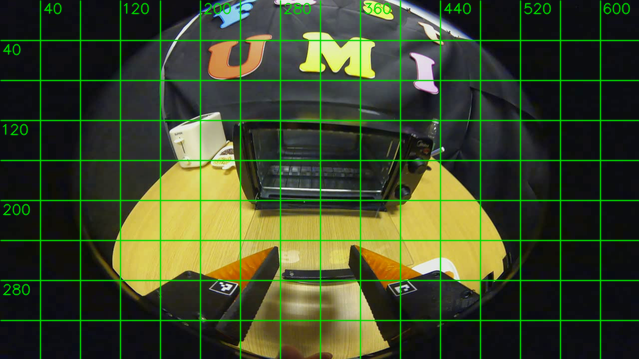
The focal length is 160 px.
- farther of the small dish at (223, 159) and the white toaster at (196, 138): small dish
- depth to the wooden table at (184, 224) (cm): 22
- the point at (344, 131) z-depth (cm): 21
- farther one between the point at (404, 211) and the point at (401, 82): point at (401, 82)
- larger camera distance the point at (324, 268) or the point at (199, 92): point at (199, 92)
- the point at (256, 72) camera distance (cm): 47
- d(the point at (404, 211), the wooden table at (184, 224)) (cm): 46
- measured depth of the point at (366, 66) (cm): 51
